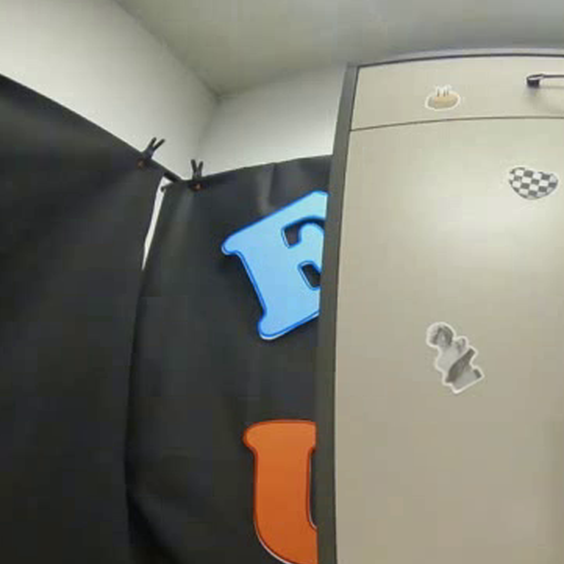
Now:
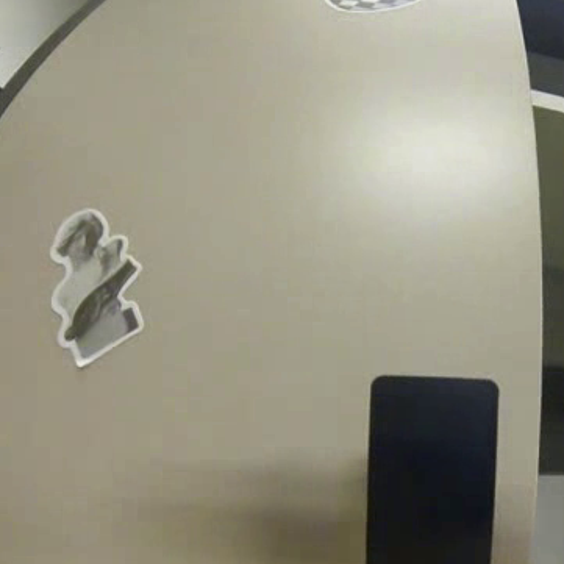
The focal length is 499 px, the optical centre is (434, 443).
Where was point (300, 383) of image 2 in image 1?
[553, 397]
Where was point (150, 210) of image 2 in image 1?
[472, 325]
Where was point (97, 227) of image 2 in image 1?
[449, 331]
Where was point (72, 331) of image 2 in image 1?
[448, 379]
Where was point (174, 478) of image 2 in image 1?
[503, 439]
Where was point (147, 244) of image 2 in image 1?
[476, 341]
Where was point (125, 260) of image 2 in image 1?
[469, 347]
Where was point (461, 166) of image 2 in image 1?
out of view
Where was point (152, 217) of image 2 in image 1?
[474, 329]
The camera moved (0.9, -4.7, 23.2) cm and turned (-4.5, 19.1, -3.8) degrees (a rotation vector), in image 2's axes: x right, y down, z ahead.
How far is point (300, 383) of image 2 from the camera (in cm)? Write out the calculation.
Same point in image 1: (553, 397)
Lens distortion: too large to triangulate
Depth by eye ~ 15.0 cm
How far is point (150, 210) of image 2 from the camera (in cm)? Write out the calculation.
Same point in image 1: (472, 325)
Lens distortion: too large to triangulate
Depth by eye ~ 13.4 cm
